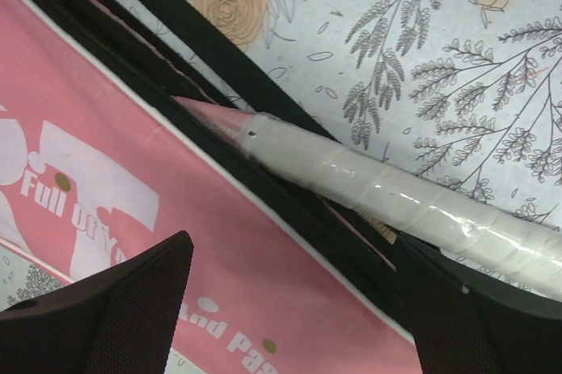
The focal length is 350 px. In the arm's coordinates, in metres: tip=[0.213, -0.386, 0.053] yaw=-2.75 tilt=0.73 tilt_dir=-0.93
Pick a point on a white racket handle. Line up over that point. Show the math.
White racket handle: at (546, 259)
Going straight down, the gripper lands at: (294, 239)
Gap right in the image ≈ 0.106 m
Gap up in the image ≈ -0.007 m
Image right, in the arm's axes = (cos(yaw), sin(yaw)) = (cos(-2.75), sin(-2.75)) = (-0.924, -0.382)
Image up, in the arm's axes = (-sin(yaw), cos(yaw)) = (0.382, -0.924)
Move = gap right × image right + gap up × image up = 0.106 × (-0.924, -0.382) + (-0.007) × (0.382, -0.924) = (-0.101, -0.034) m
New position = tip + move = (0.213, -0.386) + (-0.101, -0.034) = (0.112, -0.420) m
Distance to move = √((-0.101)² + (-0.034)²) = 0.107 m
Lined up to begin with (within 0.02 m)? 0.107 ≥ 0.02, so no
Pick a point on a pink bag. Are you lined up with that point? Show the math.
Pink bag: at (86, 179)
Going straight down, the gripper lands at: (294, 239)
Gap right in the image ≈ -0.121 m
Gap up in the image ≈ 0.020 m
Image right, in the arm's axes = (cos(yaw), sin(yaw)) = (cos(-2.75), sin(-2.75)) = (-0.924, -0.382)
Image up, in the arm's axes = (-sin(yaw), cos(yaw)) = (0.382, -0.924)
Move = gap right × image right + gap up × image up = -0.121 × (-0.924, -0.382) + 0.020 × (0.382, -0.924) = (0.119, 0.028) m
New position = tip + move = (0.213, -0.386) + (0.119, 0.028) = (0.332, -0.358) m
Distance to move = √(0.119² + 0.028²) = 0.122 m
Lined up (within 0.02 m)? 0.122 ≥ 0.02, so no
